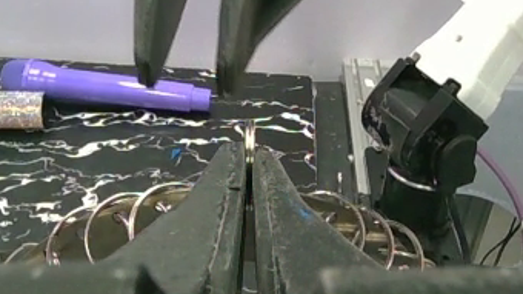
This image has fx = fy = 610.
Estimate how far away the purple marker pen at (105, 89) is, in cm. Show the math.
Actual span ≈ 23.2 cm
Edges: (2, 74), (210, 105)
Apparent span = √((210 − 2)² + (105 − 74)²) = 210 px
Depth = focal length × actual span / apparent span = 610 × 23.2 / 210 = 67.4 cm
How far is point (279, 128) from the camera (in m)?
0.66
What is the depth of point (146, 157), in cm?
60.9
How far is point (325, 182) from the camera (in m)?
0.60
